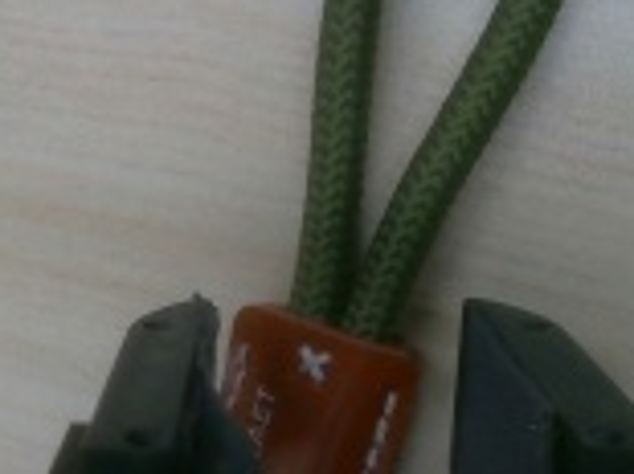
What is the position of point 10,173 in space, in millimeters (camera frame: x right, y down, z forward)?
(-47, -10, 134)

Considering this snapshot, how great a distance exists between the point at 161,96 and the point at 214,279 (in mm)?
28

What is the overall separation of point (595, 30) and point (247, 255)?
5.4cm

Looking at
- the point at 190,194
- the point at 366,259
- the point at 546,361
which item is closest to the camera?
the point at 546,361

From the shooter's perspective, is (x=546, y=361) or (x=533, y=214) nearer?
(x=546, y=361)

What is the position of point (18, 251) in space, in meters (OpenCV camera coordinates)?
(-0.046, 0.002, 0.134)

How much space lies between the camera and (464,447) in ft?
0.32

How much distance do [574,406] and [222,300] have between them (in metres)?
0.07

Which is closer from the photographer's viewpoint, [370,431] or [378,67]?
[370,431]

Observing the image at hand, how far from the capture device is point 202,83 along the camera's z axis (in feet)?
0.42

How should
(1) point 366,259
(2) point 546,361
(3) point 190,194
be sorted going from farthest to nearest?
(3) point 190,194, (1) point 366,259, (2) point 546,361

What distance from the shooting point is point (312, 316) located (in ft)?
0.33

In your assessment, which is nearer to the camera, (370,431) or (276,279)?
(370,431)

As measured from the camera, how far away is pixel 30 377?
0.14 metres

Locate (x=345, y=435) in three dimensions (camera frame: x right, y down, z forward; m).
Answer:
(0.003, 0.022, 0.096)

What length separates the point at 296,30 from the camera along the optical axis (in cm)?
12.5

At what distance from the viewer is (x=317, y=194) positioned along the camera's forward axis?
0.386 ft

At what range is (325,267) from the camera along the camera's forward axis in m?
0.10

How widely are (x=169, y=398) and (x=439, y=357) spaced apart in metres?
0.06

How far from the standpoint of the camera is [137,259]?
0.430ft

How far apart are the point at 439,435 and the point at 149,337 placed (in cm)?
5.3

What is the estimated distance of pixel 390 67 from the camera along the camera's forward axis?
0.12m

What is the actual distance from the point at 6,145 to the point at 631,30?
0.09 meters
